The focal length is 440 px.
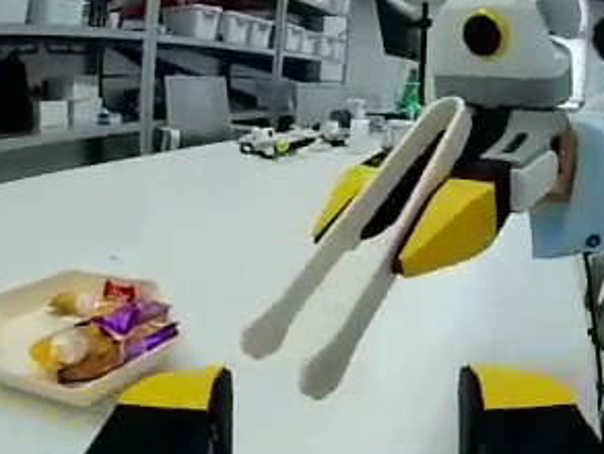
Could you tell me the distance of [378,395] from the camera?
355 millimetres

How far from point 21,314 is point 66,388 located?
6.51 inches

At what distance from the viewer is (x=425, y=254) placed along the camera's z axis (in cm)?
14.8

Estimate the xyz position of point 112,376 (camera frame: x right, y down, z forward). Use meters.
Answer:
(-0.151, 0.121, 0.310)

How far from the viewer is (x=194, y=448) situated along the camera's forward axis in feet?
0.246

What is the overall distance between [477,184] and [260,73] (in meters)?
4.640

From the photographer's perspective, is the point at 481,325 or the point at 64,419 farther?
the point at 481,325

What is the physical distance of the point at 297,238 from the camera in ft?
2.341

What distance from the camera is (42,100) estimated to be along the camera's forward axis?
2.302 metres

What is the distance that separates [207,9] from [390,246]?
318.0 centimetres

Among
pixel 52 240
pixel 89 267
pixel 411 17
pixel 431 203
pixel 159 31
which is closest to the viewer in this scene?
pixel 431 203

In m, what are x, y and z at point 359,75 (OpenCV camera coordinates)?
(0.757, -2.025, 5.563)

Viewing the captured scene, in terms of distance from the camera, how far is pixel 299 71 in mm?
4746

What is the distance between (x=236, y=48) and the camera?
319.9 cm

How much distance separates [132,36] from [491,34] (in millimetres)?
2557

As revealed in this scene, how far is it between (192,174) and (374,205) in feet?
3.251

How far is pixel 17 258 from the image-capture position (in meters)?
0.541

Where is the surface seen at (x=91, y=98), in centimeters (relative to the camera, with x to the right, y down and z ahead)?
(-130.2, -74.3, 236.1)

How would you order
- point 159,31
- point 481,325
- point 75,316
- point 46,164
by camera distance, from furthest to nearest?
1. point 159,31
2. point 46,164
3. point 481,325
4. point 75,316

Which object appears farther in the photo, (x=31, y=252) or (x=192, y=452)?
(x=31, y=252)

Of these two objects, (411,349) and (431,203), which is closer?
(431,203)

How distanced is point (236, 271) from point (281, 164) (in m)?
0.749

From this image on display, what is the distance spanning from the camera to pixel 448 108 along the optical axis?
0.186 meters
